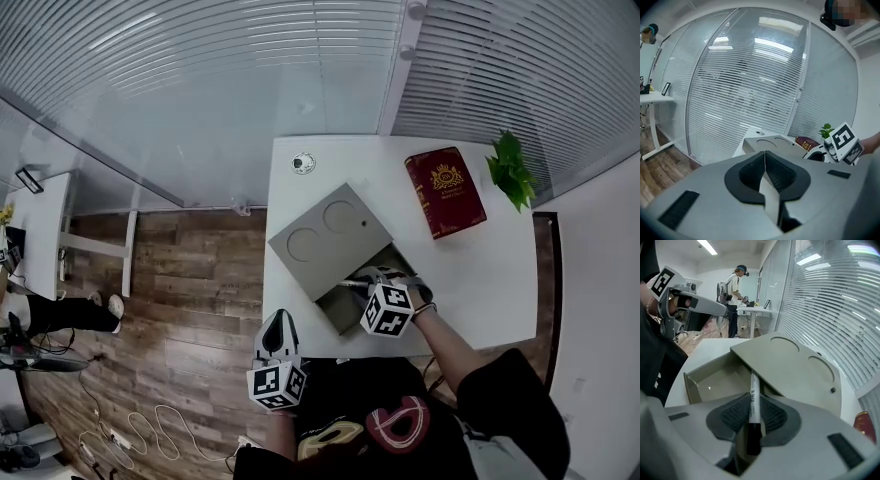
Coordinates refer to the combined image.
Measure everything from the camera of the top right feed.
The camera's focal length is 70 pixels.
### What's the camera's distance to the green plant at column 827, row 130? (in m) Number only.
0.444

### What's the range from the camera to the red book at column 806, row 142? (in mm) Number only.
409

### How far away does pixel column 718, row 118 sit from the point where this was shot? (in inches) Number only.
23.3

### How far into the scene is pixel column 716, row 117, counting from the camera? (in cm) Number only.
58.9

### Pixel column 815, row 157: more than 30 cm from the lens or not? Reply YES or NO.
NO

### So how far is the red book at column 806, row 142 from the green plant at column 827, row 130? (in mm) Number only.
262

